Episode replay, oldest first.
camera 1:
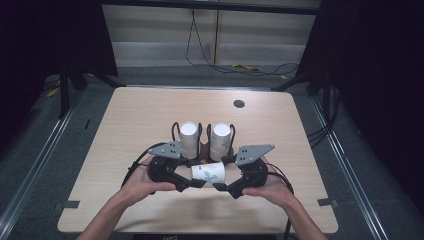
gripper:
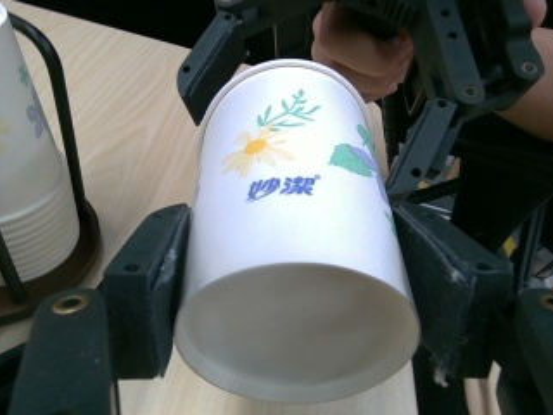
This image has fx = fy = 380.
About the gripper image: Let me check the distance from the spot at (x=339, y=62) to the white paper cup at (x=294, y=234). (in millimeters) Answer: 142 mm.
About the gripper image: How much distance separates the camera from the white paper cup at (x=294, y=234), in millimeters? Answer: 66 mm.
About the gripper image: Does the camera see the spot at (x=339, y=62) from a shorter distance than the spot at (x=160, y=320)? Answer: No.
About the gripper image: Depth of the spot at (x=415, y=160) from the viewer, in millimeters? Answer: 121 mm.
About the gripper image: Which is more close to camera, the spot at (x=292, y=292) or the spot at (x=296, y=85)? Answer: The spot at (x=292, y=292).
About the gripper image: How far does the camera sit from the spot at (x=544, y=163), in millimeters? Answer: 378 mm.
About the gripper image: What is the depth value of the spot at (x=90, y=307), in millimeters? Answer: 60 mm.
